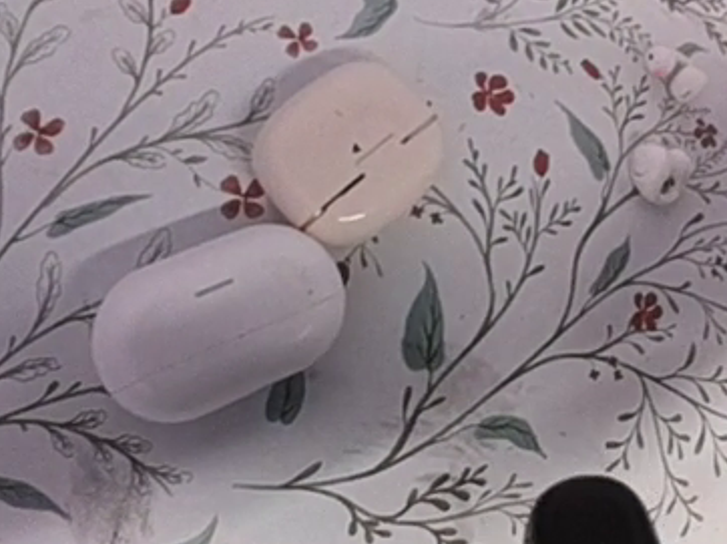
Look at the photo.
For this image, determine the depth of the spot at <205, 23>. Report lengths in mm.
197 millimeters
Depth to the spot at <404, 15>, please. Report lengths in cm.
22.0 centimeters
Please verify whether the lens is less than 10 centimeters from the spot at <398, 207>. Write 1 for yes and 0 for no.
0
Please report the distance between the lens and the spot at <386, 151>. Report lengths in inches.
7.2 inches
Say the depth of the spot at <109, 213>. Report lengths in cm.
18.0 centimeters
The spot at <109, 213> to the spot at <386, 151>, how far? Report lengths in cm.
7.8 centimeters
